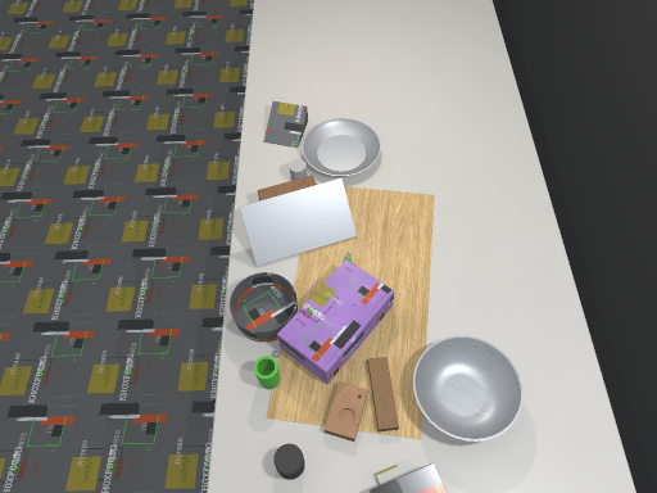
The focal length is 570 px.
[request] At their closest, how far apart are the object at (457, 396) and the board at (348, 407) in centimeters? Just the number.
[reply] 6.6
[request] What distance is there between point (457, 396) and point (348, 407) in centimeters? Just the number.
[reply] 15.6
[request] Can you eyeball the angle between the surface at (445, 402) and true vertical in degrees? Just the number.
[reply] 88
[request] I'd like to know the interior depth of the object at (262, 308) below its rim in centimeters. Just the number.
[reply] 3.8
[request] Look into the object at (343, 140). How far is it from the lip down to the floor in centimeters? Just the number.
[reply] 1.8
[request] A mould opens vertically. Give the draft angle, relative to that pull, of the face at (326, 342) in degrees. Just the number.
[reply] 90
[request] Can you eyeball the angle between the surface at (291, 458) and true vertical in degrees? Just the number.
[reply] 90
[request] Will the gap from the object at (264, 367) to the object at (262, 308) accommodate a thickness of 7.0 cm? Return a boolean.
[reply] False
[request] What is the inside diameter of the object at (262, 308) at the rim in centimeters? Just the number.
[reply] 9.9
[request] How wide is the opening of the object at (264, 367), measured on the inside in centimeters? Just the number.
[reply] 2.5
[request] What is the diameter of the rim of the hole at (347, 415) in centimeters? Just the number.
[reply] 2.2
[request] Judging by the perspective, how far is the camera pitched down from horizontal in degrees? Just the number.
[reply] 57
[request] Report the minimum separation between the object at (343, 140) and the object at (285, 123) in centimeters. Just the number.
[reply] 1.5
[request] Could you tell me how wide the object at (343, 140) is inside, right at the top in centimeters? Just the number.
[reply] 14.2
